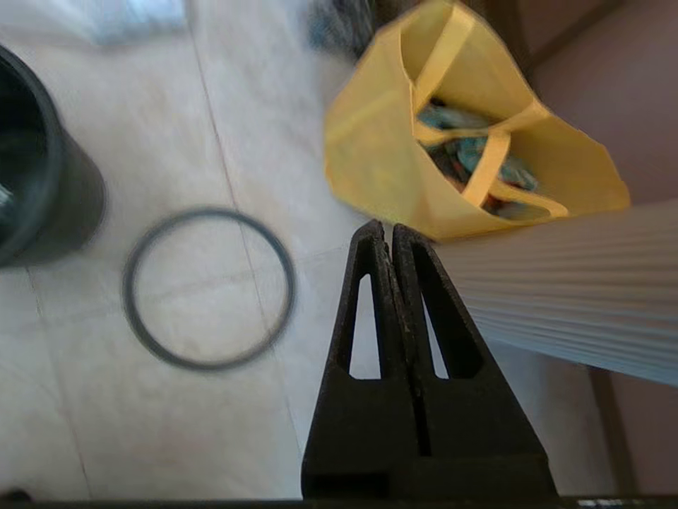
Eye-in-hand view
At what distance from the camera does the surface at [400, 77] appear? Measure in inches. ~18.6 in
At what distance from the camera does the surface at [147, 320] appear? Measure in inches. ~27.4 in
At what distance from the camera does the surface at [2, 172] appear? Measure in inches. ~25.4 in
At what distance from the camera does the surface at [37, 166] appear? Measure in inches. ~25.8 in
